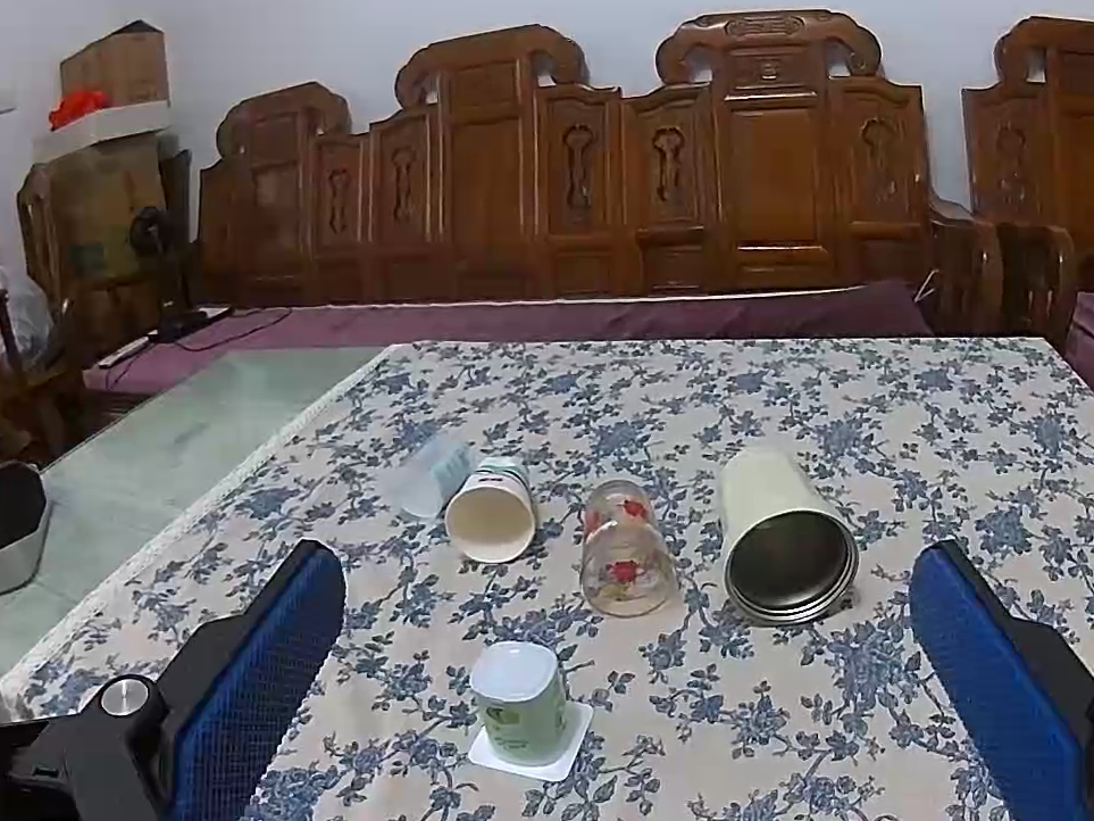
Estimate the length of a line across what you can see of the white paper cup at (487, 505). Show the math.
Real size ≈ 7.0 cm
Opposite edges: (461, 486), (532, 538)
Apparent size = √((532 − 461)² + (538 − 486)²) = 88 px
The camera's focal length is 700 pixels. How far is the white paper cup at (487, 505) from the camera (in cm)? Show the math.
Depth = focal length × real size / apparent size = 700 × 7.0 / 88 = 55.7 cm
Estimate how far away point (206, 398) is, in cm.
95.4
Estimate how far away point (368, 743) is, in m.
0.367
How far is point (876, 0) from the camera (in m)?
1.415
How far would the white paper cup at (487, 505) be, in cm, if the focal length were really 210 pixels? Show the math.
Depth = focal length × real size / apparent size = 210 × 7.0 / 88 = 16.7 cm
